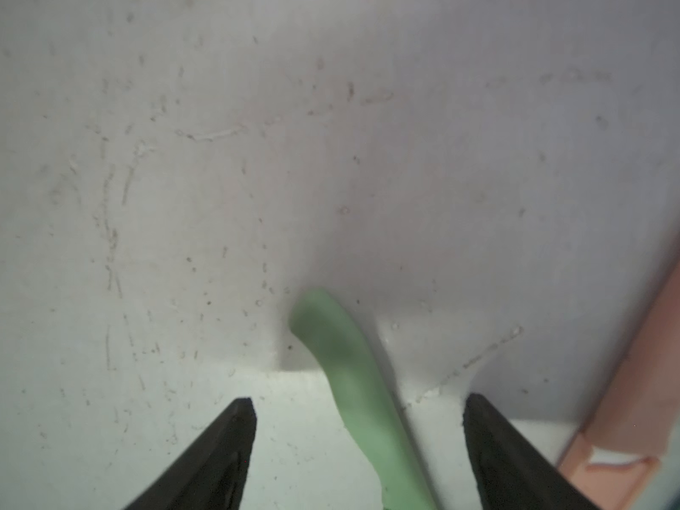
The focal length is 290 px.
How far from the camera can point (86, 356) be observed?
133 millimetres

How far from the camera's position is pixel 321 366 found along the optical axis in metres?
0.106

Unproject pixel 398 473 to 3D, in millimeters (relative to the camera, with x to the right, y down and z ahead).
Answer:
(22, 76, 108)

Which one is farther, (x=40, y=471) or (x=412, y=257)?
(x=40, y=471)

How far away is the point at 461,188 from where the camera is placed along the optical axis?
0.079m

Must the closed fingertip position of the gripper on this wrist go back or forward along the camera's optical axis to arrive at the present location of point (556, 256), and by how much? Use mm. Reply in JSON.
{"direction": "back", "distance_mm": 18}

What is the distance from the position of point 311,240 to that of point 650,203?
0.094m

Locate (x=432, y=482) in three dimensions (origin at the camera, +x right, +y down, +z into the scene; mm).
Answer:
(36, 81, 110)

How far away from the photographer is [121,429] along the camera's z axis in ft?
0.465

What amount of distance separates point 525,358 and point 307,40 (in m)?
0.110

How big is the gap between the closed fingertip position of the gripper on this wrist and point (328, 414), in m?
0.021

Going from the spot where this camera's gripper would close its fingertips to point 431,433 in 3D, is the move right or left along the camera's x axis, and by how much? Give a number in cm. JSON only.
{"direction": "right", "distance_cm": 2.8}

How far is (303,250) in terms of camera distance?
9.5 cm

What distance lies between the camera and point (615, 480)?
8.7 cm

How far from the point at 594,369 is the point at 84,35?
7.35 inches

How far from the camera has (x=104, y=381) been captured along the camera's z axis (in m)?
0.135

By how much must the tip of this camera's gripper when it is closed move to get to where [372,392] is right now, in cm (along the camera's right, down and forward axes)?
(0.6, -0.4, 0.4)

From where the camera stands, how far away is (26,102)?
105 millimetres

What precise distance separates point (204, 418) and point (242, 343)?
0.142 ft

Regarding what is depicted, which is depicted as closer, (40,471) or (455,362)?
(455,362)

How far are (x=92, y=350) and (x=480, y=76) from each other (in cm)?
17.6

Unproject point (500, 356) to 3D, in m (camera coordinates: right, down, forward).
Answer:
(0.052, 0.030, 0.090)

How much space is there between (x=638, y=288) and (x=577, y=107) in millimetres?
50

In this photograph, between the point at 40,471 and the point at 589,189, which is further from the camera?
the point at 40,471

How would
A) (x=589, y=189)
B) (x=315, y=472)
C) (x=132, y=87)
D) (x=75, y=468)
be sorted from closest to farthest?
(x=589, y=189)
(x=132, y=87)
(x=315, y=472)
(x=75, y=468)

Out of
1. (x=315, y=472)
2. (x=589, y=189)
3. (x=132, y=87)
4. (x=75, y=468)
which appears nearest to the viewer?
(x=589, y=189)

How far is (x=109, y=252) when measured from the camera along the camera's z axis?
0.375 feet
